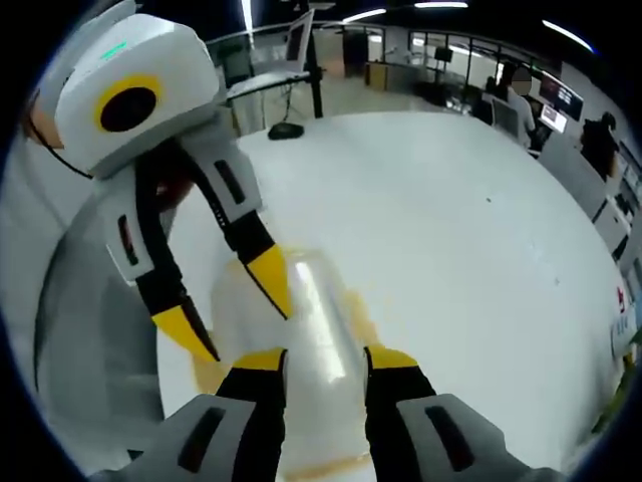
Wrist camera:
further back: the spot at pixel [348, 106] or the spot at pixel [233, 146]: the spot at pixel [348, 106]
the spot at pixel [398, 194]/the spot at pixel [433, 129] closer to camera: the spot at pixel [398, 194]
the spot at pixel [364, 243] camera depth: 10.8 in
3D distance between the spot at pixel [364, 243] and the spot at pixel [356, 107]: 130.8 in
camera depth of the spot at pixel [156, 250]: 3.5 in
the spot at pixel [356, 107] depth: 109.2 in
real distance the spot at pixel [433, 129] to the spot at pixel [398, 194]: 16.6 in
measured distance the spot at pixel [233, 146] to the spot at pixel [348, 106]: 136.7 in
